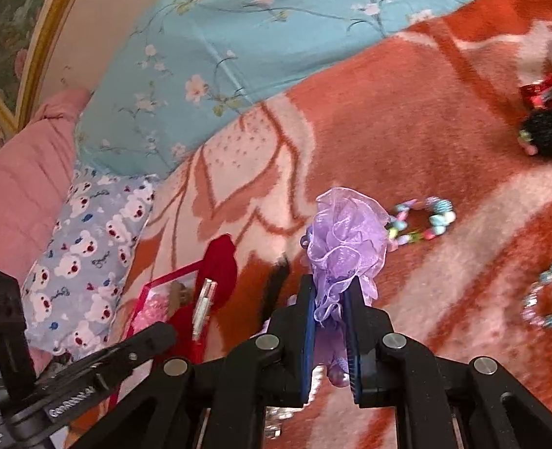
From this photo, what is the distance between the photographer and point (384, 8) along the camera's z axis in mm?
371

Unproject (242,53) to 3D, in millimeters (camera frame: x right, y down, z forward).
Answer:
(-71, -307, 483)

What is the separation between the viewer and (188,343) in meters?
0.201

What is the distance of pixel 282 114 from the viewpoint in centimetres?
48.7

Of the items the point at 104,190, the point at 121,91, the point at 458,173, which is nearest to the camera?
the point at 458,173

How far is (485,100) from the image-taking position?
23.3cm

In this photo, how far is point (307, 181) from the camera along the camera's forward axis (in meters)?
0.425

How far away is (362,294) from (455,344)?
0.113m

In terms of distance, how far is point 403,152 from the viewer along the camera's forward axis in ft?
0.972

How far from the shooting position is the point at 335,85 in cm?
43.0

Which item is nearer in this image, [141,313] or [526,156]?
[526,156]

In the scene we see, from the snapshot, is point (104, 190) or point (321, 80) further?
point (104, 190)

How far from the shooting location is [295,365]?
73mm

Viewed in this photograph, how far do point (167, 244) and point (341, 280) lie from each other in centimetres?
58.1

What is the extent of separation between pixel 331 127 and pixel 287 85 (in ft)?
0.503

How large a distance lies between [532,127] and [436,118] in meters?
0.124

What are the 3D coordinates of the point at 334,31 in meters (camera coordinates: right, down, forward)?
(0.088, -0.321, 0.422)

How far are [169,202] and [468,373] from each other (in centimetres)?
72.7

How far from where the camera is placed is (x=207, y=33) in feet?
1.531

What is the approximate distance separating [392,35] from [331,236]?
0.420 metres

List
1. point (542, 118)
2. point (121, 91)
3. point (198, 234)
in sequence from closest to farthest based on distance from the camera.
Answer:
1. point (542, 118)
2. point (198, 234)
3. point (121, 91)

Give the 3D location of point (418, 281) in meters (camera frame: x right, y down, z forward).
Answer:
(0.107, 0.045, 0.207)

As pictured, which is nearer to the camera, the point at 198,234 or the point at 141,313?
the point at 141,313
